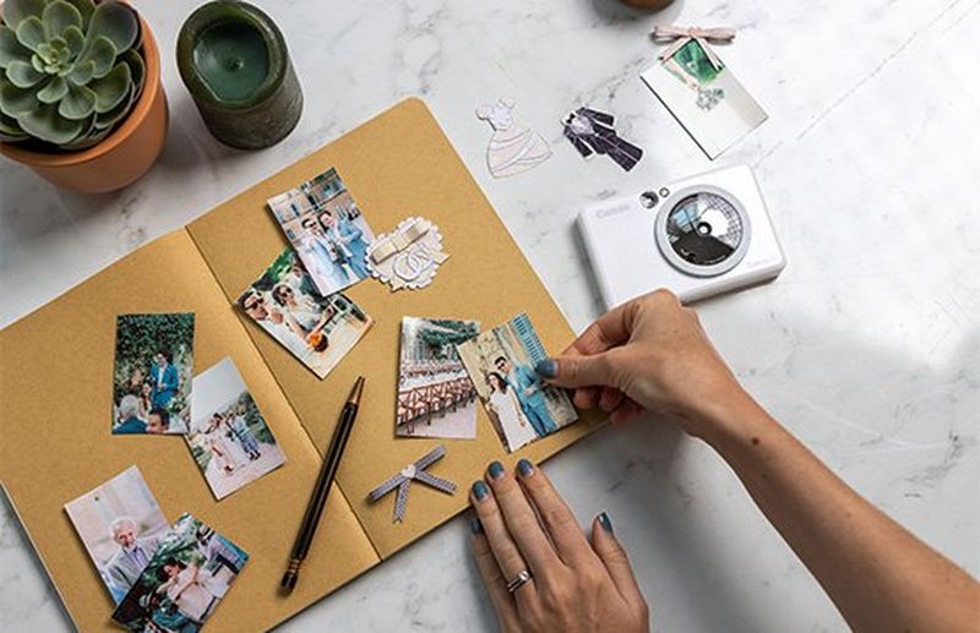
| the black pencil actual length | 13.9 cm |
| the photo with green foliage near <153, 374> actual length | 7.3 cm |
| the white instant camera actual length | 11.7 cm |
